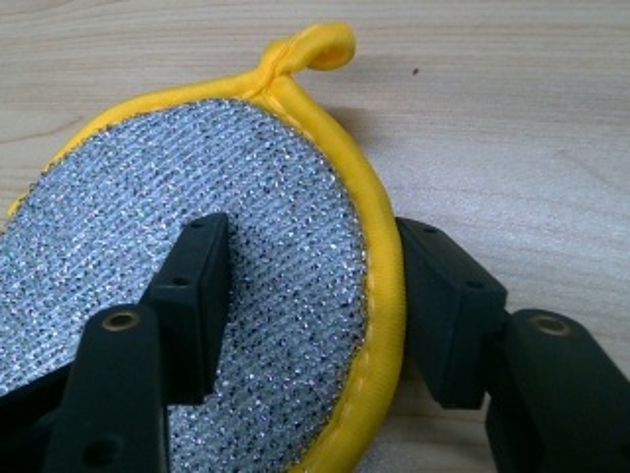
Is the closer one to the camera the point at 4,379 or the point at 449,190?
the point at 4,379

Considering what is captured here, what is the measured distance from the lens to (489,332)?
72 millimetres

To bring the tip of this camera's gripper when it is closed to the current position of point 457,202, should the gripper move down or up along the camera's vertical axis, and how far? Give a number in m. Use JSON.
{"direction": "up", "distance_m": 0.018}

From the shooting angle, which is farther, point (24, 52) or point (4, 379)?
point (24, 52)

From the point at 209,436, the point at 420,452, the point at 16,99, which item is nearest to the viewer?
the point at 209,436

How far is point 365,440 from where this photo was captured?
3.48 inches

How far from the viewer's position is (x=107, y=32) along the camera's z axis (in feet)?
0.533

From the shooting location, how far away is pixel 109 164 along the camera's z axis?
0.108 metres

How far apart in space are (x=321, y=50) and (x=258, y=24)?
0.049m

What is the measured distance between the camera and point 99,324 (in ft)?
0.206

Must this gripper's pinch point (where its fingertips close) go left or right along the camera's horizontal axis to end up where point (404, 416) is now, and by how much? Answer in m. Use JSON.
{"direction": "right", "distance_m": 0.024}

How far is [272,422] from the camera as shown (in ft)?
0.285

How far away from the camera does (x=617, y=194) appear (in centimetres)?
11.1

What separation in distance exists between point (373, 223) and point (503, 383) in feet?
0.120

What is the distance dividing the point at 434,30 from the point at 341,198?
73mm

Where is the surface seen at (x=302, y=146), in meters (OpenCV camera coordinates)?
(-0.003, -0.021, 0.099)

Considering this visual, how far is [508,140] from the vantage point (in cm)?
12.0

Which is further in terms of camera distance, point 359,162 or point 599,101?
point 599,101

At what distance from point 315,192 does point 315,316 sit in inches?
1.06

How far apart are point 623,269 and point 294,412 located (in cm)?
8.4

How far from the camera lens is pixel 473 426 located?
10.4 cm

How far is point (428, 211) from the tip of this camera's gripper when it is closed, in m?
0.036

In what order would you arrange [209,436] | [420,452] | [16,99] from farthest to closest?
[16,99]
[420,452]
[209,436]

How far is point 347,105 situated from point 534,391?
9.7cm

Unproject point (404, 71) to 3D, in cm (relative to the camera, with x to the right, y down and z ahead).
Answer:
(2.7, -4.9, 13.1)

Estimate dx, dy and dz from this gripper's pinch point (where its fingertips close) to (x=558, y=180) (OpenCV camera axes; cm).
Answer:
(6.3, -2.3, 0.2)

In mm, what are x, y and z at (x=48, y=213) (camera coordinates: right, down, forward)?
(-72, -6, 109)
